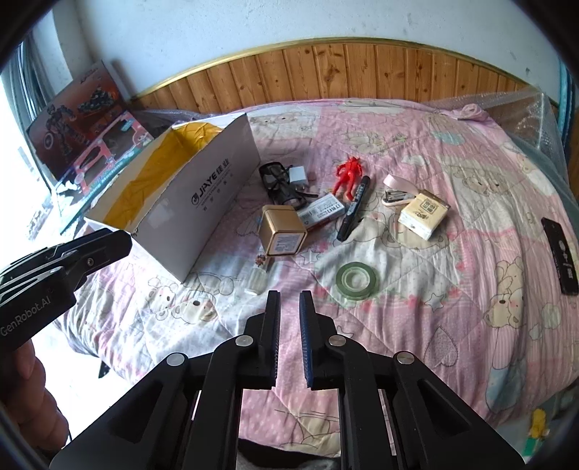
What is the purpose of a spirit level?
A spirit level is used to check whether a surface is truly horizontal or vertical.
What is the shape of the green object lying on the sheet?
The green object is a round ring with an open centre.
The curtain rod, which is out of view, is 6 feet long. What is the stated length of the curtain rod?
6 feet
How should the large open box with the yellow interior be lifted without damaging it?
It should be supported from beneath or held by its firm side walls, without pulling on the flaps.
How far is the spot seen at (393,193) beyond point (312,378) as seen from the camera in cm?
25.4 cm
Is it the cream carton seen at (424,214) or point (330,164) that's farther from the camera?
point (330,164)
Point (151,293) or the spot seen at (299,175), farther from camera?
the spot seen at (299,175)
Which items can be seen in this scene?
The scene includes a large open box, several smaller boxes, a red figure, a green ring, slender black objects and a patterned bed sheet.
